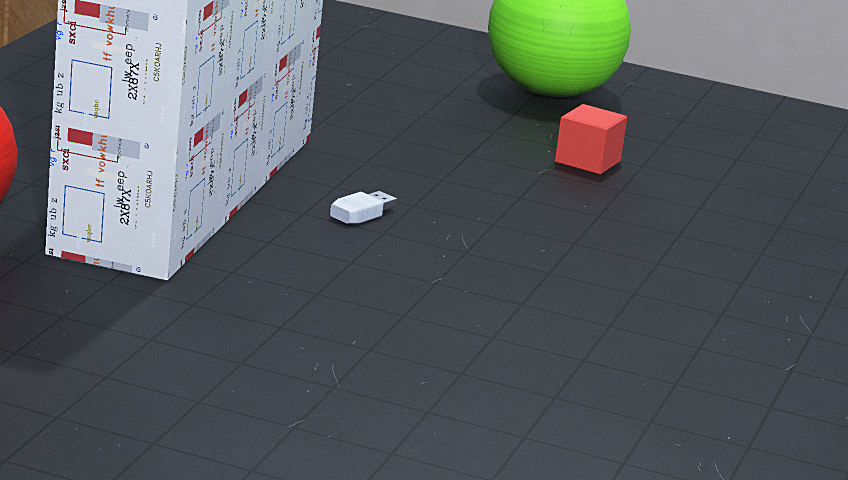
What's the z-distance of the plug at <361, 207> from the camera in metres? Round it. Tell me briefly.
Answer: Approximately 1.2 m.
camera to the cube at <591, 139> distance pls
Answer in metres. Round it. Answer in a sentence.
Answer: The camera is 1.3 m from the cube at <591, 139>.
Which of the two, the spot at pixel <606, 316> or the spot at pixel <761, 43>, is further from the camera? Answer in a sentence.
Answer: The more distant is the spot at pixel <761, 43>.
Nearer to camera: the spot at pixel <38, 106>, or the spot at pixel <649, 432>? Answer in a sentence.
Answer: The nearer one is the spot at pixel <649, 432>.
